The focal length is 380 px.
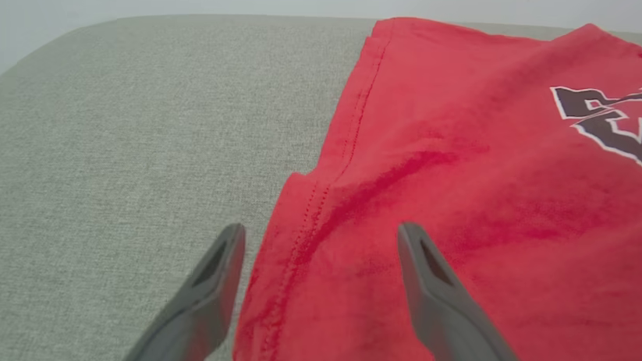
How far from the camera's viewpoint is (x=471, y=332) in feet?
0.23

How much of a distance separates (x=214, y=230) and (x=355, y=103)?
127mm

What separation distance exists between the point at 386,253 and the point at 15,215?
0.19m

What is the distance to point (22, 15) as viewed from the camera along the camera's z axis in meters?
0.63

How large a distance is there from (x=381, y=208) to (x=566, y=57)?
230 mm

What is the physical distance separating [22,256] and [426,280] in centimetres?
18.8

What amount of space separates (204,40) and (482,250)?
1.000 ft

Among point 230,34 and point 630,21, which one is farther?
point 630,21

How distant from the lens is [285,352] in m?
0.13

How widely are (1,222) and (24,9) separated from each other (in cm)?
62.1

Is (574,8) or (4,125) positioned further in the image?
(574,8)

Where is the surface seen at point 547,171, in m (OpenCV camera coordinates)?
(0.112, -0.005, 0.186)

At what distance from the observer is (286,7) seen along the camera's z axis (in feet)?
1.99

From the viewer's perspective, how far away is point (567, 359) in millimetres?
131

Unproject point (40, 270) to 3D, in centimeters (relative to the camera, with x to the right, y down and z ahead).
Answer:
(-13.0, 4.1, 16.5)

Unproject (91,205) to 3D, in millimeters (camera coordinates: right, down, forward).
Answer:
(-119, 13, 192)

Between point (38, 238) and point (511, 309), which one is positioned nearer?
point (511, 309)

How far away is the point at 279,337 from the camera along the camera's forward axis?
0.442ft

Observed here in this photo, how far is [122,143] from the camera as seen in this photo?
229 millimetres

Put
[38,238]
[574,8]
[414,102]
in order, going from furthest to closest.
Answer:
[574,8] > [414,102] > [38,238]

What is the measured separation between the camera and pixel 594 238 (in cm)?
16.5

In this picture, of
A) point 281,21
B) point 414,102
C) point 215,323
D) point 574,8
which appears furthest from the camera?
point 574,8

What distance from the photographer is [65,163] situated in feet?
0.71
